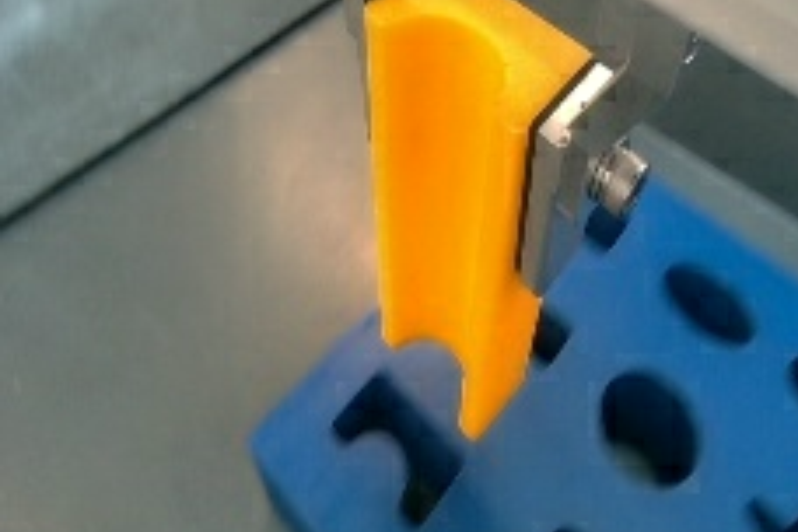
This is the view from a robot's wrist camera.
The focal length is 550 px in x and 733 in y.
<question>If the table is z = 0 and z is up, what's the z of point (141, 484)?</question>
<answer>0.000 m</answer>
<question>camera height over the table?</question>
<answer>0.254 m</answer>
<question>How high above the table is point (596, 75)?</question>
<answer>0.195 m</answer>
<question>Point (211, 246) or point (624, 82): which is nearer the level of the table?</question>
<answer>point (211, 246)</answer>
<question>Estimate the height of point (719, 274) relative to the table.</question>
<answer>0.049 m</answer>
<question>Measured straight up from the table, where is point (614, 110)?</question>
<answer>0.193 m</answer>
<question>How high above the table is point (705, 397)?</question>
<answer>0.049 m</answer>
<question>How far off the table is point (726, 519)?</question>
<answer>0.050 m</answer>
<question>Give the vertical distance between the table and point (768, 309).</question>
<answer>0.050 m</answer>
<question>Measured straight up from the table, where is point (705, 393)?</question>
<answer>0.050 m</answer>
